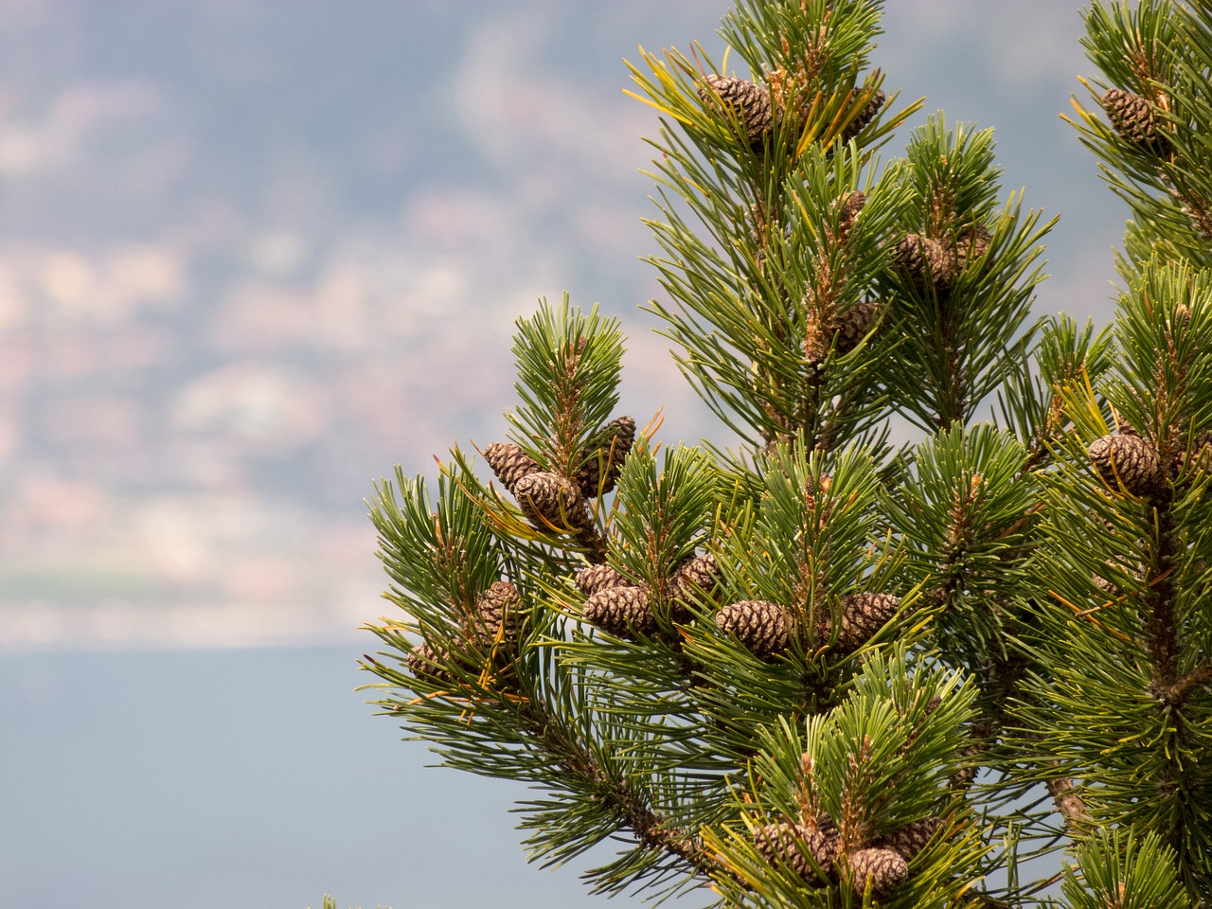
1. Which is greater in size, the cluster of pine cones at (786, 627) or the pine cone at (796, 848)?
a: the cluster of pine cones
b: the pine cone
a
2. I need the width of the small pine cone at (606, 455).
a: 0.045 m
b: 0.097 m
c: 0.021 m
c
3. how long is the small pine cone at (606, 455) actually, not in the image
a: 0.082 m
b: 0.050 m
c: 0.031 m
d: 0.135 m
b
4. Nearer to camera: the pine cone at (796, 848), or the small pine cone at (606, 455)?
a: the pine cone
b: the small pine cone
a
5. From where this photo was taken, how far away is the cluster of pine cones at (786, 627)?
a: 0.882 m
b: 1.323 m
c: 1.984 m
a
